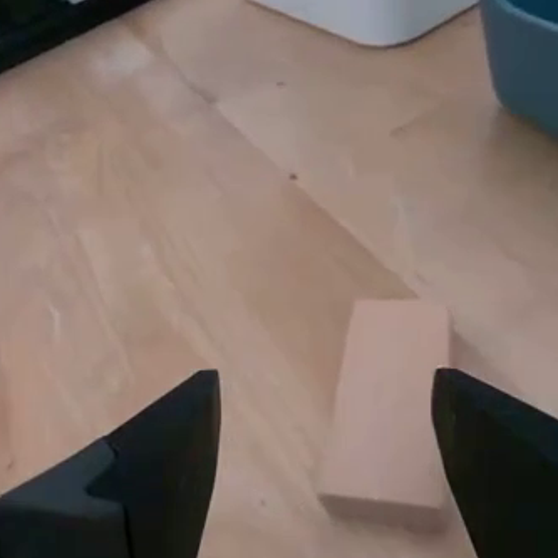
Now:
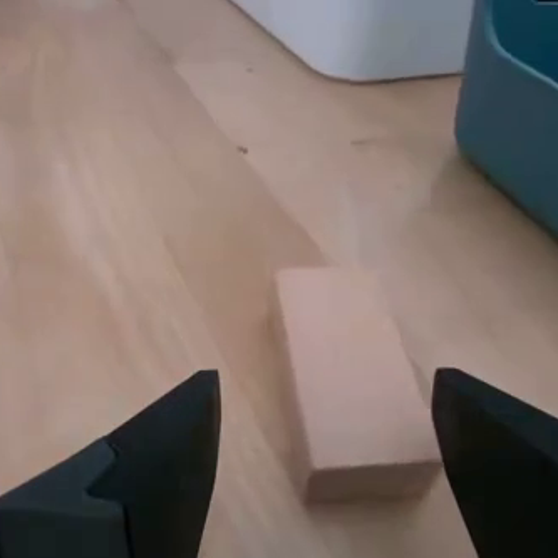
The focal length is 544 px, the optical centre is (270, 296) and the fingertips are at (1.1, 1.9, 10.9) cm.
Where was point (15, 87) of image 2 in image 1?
[94, 180]
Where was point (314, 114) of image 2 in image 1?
[354, 110]
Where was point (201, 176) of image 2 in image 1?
[262, 218]
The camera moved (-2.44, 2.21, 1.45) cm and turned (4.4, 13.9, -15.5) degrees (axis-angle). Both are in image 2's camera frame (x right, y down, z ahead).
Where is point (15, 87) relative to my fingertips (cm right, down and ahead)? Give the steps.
Same point in image 1: (94, 180)
Lens distortion: small
Without the rotation = (94, 180) rotated by (-4.4, -13.9, 15.5) degrees = (-24, 147)
Parallax in y = 147 - 87 = 60 px
Pixels from centre = 147 - 296 = -149 px
Depth = (focal length · move down - pixels from centre · move ahead) / parallax = (544 · 2.21 - (-149) · 1.45) / 60 = (1202.24 - (-216.05)) / 60 = 1418.29 / 60 = 23.6 cm
Right of the camera = (x - centre x) · depth / focal length = (15 - 270) · 23.6 / 544 = -11.1 cm
Down from the camera = (y - centre y) · depth / focal length = (87 - 296) · 23.6 / 544 = -9.1 cm
From the fingertips = (right, down, depth) - fingertips = (-11.1, -9.1, 23.6) - (1.1, 1.9, 10.9) = (-12.2, -11.0, 12.7) cm
Between the fingers? no
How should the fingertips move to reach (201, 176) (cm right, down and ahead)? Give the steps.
Same point in image 1: (262, 218)
Lens distortion: small
Without the rotation = (262, 218) rotated by (-4.4, -13.9, 15.5) degrees = (145, 241)
Parallax in y = 241 - 176 = 65 px
Pixels from centre = 241 - 296 = -55 px
Depth = (focal length · move down - pixels from centre · move ahead) / parallax = (544 · 2.21 - (-55) · 1.45) / 65 = (1202.24 - (-79.75)) / 65 = 1281.99 / 65 = 19.7 cm
Right of the camera = (x - centre x) · depth / focal length = (201 - 270) · 19.7 / 544 = -2.5 cm
Down from the camera = (y - centre y) · depth / focal length = (176 - 296) · 19.7 / 544 = -4.3 cm
From the fingertips = (right, down, depth) - fingertips = (-2.5, -4.3, 19.7) - (1.1, 1.9, 10.9) = (-3.6, -6.2, 8.8) cm
Between the fingers? no
